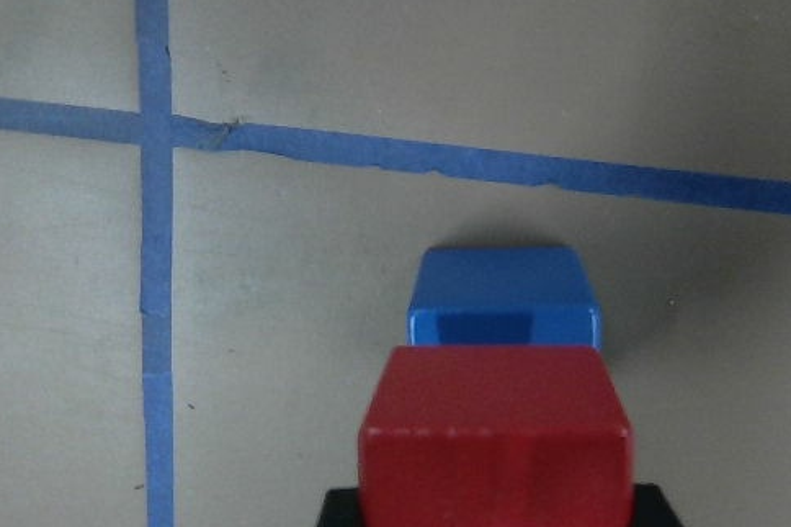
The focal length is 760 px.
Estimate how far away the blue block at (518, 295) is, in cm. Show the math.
Actual size ≈ 4.8 cm
Edge pixels: (412, 294), (594, 297)
Apparent size = sqrt((594 - 412)^2 + (297 - 294)^2) = 182 px
Depth = focal length * actual size / apparent size = 760 * 4.8 / 182 = 20.0 cm
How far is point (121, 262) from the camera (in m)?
0.249
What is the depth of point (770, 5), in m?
0.214
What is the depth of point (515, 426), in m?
0.143
